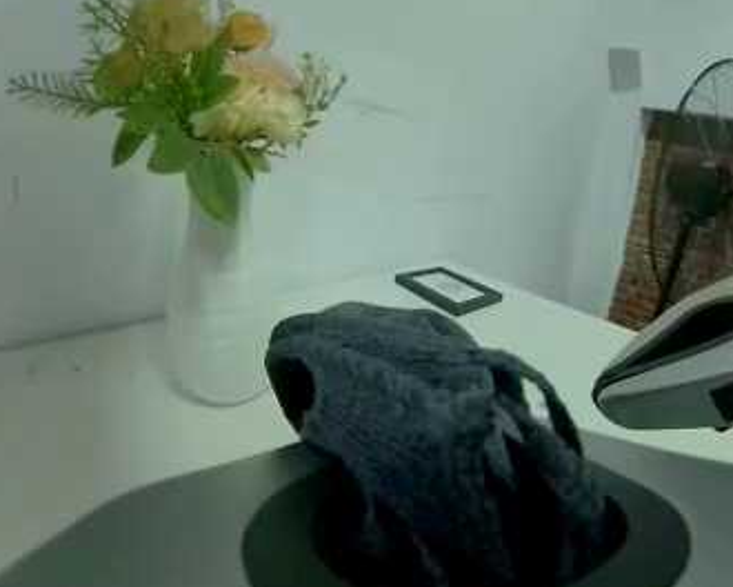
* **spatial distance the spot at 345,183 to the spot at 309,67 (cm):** 29
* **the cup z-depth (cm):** no cup in view
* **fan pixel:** 716,176
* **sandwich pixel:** not in view
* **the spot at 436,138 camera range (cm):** 60
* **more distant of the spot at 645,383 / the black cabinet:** not in frame
